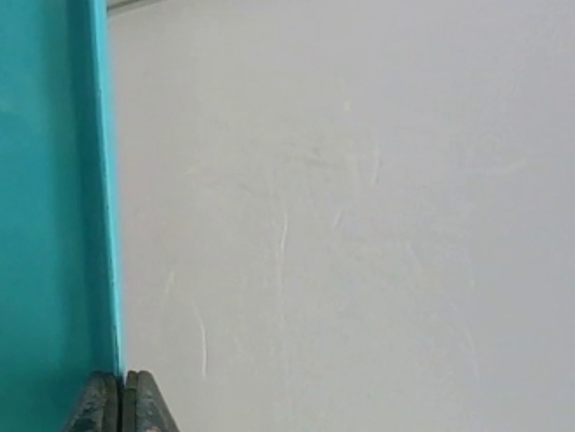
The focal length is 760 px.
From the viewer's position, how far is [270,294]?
2.117 ft

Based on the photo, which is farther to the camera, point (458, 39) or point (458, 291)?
point (458, 39)

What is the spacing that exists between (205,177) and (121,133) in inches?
4.01

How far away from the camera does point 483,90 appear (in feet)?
2.169

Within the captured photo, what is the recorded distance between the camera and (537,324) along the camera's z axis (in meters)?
0.597

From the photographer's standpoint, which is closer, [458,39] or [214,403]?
[214,403]

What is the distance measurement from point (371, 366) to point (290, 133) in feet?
0.702

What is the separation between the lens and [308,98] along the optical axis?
0.693 m

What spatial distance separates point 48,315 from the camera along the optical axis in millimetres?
145

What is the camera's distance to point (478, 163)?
2.111ft

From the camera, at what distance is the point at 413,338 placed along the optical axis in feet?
2.007

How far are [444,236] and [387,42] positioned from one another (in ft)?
0.588

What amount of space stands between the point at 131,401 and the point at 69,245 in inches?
1.53

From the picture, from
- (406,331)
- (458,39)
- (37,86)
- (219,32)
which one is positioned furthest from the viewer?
(219,32)

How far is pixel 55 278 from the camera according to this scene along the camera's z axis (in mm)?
145

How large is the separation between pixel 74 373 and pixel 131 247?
550mm

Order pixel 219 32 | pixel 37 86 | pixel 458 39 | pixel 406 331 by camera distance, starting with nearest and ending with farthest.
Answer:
pixel 37 86
pixel 406 331
pixel 458 39
pixel 219 32

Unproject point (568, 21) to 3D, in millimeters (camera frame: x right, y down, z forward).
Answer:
(213, -149, 664)

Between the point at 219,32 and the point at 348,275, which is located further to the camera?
the point at 219,32

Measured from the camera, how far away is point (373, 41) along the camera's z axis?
69.5 centimetres

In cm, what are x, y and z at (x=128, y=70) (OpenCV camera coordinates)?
(-15.8, -14.2, 74.3)

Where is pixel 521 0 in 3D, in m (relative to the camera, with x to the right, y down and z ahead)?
(0.181, -0.170, 0.678)

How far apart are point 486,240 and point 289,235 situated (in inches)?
6.05
